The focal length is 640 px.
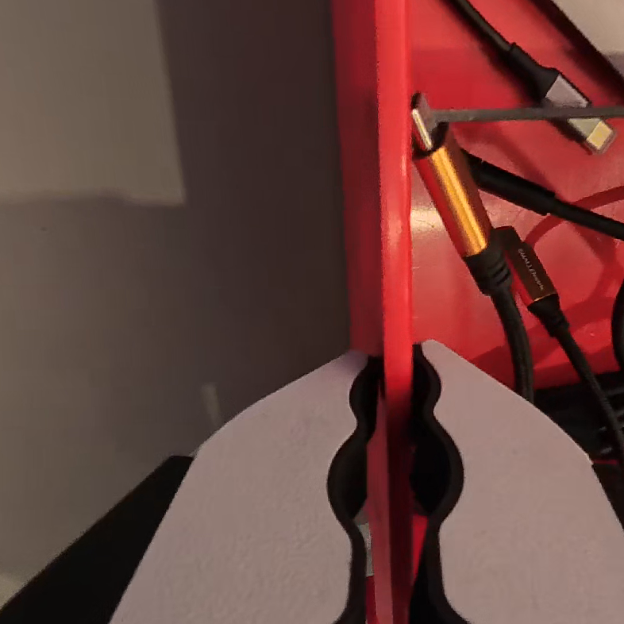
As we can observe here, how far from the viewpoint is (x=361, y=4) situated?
117mm

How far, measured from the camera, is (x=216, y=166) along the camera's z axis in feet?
0.65

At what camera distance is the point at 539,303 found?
0.555 ft

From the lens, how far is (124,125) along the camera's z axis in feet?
0.63

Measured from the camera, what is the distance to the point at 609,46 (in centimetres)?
19.1
